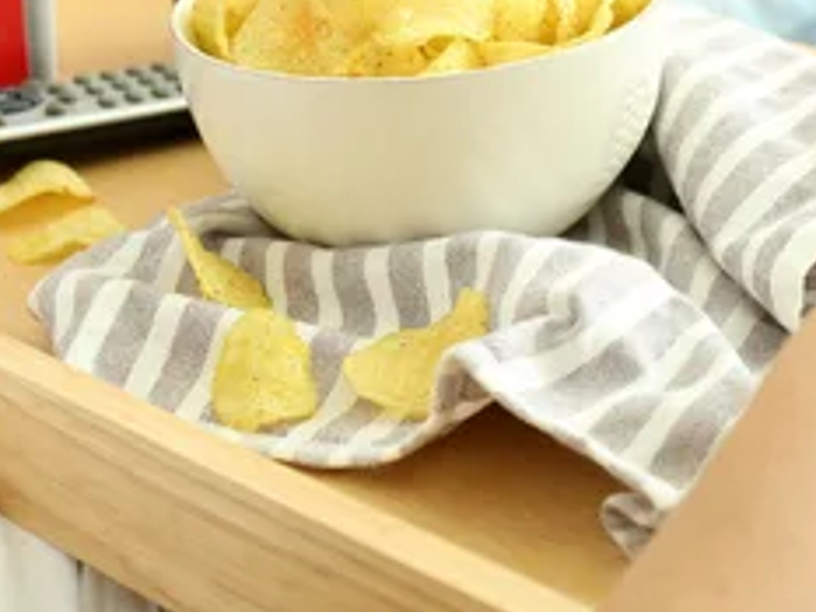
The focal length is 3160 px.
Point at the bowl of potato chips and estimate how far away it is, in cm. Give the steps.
Pixel: (429, 61)
Endpoints: (190, 103), (663, 19)
Span in pixels = √((663 − 190)² + (103 − 19)²) = 480 px
True span ≈ 14.8 cm
Depth = focal length × true span / span in pixels = 3160 × 14.8 / 480 = 97.4 cm
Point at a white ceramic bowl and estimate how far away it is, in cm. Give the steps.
Pixel: (429, 138)
Endpoints: (208, 148), (646, 127)
Span in pixels = √((646 − 208)² + (148 − 127)²) = 439 px
True span ≈ 13.5 cm
Depth = focal length × true span / span in pixels = 3160 × 13.5 / 439 = 97.2 cm
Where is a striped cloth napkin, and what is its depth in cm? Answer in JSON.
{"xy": [569, 299], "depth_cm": 91.2}
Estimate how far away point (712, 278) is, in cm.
96.9
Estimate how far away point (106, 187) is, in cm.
111.5
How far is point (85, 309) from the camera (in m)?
0.97
